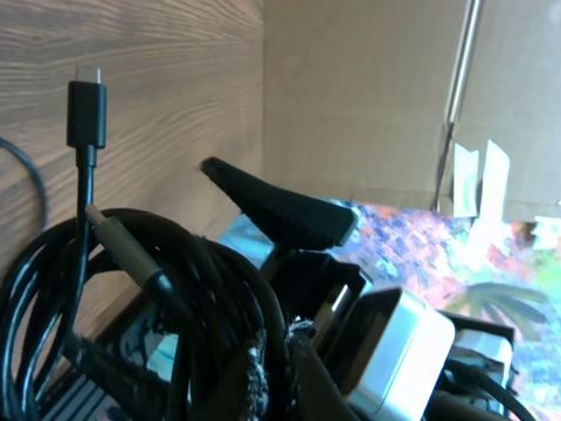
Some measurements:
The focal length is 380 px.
Looking at the surface at column 60, row 205 and the surface at column 447, row 234, the one further back is the surface at column 447, row 234.
The camera sees the surface at column 528, row 176 at a depth of 0.87 m.
The surface at column 348, row 184 and the surface at column 44, row 75 differ in depth, and the closer of them is the surface at column 44, row 75.
